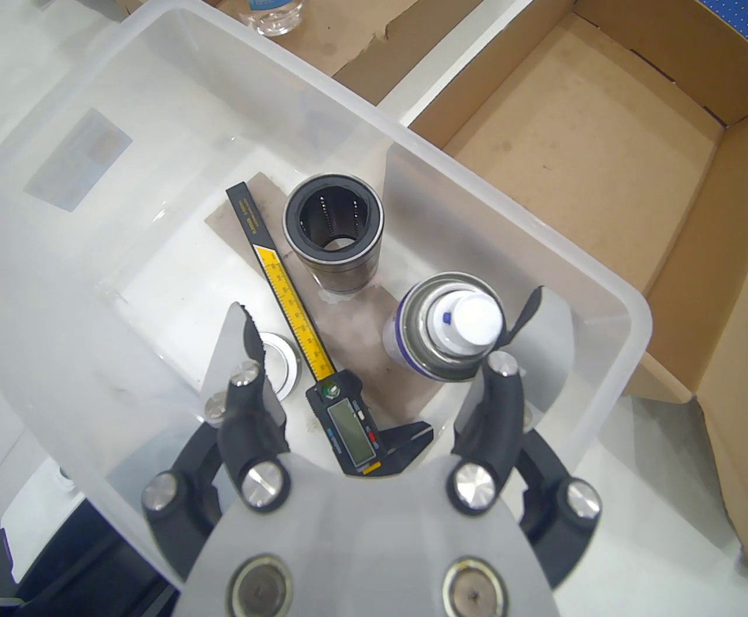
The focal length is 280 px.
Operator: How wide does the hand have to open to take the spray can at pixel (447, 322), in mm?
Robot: Approximately 33 millimetres
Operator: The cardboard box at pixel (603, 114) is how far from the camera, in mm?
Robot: Approximately 238 millimetres
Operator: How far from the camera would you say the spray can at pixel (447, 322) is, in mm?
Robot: Approximately 85 millimetres
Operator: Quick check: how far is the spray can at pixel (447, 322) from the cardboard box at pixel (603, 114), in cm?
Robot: Approximately 29.6 centimetres
